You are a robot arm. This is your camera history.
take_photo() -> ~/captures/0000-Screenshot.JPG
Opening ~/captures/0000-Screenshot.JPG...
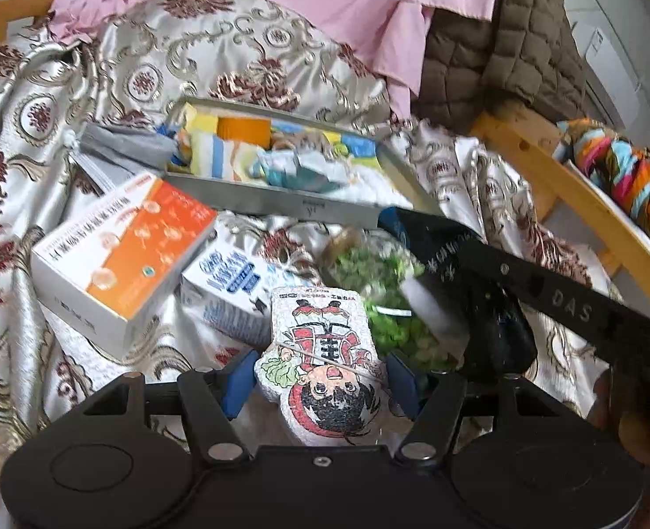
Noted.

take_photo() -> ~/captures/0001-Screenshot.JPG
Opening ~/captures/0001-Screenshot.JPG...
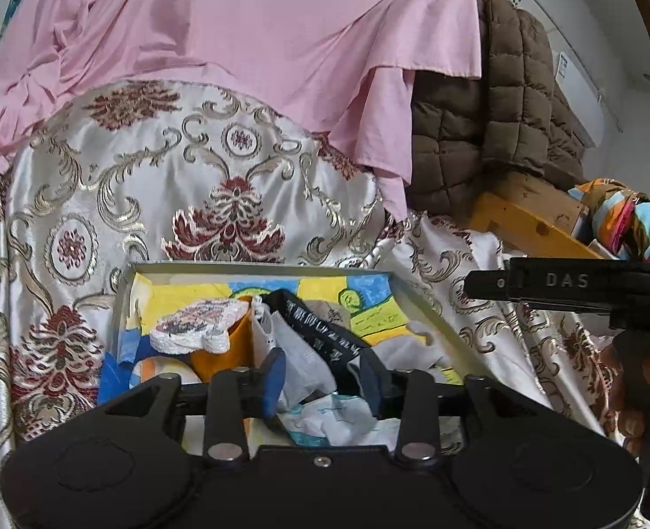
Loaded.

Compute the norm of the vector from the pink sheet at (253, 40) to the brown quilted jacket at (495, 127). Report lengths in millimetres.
~618 millimetres
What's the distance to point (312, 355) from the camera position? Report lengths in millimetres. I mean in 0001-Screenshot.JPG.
~222 millimetres
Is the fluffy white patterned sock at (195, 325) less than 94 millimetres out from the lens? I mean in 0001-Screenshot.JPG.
no
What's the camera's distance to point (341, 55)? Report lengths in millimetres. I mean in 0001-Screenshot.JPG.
~789 millimetres
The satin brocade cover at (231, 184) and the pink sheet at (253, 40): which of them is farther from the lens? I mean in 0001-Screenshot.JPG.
the pink sheet
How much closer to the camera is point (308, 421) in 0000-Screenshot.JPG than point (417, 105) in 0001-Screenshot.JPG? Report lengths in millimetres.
569 millimetres
